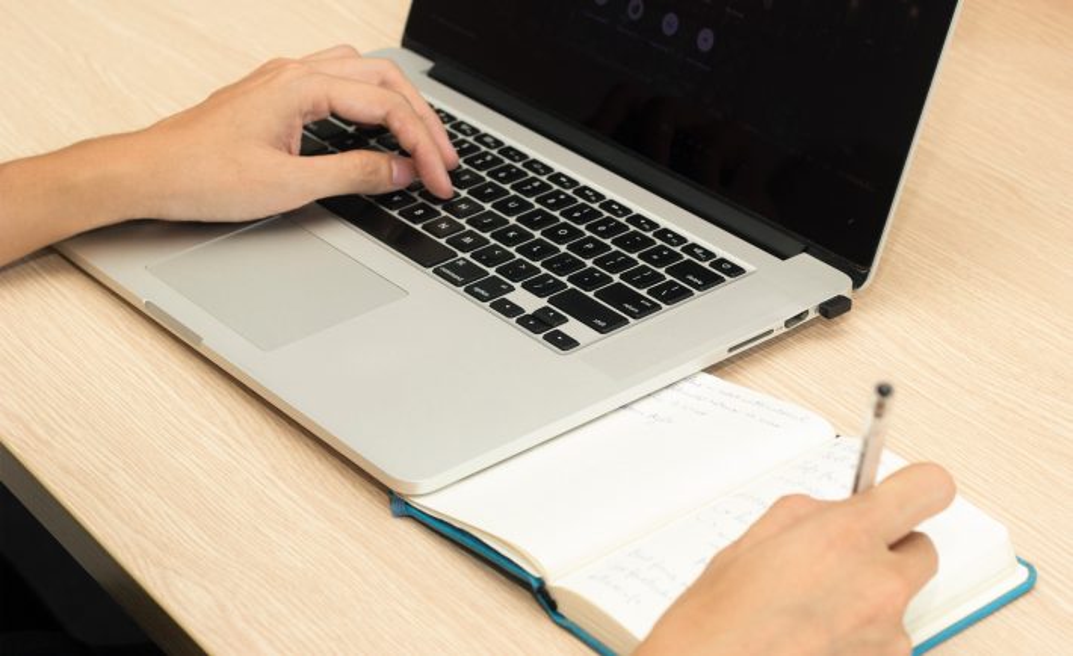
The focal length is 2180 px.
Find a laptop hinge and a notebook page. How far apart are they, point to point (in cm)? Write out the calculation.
Laptop hinge: pixel (621, 164), depth ≈ 118.7 cm
Notebook page: pixel (732, 516), depth ≈ 95.8 cm
Gap in the image plane ≈ 17.6 cm
Depth gap = 118.7 - 95.8 = 22.9 cm
Total distance = √(gap in the image plane² + depth gap²) = √(17.6² + 22.9²) = 28.9 cm
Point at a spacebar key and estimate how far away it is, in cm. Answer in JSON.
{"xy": [389, 230], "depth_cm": 113.6}
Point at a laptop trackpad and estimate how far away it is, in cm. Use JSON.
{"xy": [275, 281], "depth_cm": 109.6}
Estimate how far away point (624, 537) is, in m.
0.948
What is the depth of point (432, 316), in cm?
106.7
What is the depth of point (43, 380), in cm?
104.2
